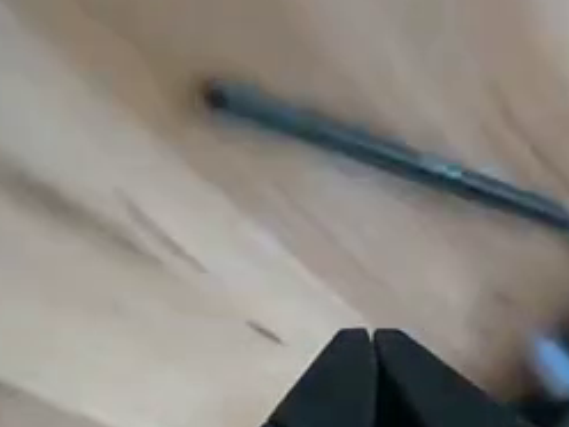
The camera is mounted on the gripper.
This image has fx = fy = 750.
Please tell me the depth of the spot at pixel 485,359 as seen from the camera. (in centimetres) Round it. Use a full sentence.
The depth of the spot at pixel 485,359 is 21cm.
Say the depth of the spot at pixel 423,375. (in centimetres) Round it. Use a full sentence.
Measured from the camera, the spot at pixel 423,375 is 9cm away.
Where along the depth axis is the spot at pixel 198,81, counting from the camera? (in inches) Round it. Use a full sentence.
From the viewpoint of this photo, the spot at pixel 198,81 is 5in away.
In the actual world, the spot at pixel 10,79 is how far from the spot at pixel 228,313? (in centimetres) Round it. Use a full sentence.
The Euclidean distance from the spot at pixel 10,79 to the spot at pixel 228,313 measures 7cm.
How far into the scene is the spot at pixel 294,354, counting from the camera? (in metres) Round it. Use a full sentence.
Seen from the camera, the spot at pixel 294,354 lies at a depth of 0.17m.
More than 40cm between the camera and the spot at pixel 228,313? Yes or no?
No.
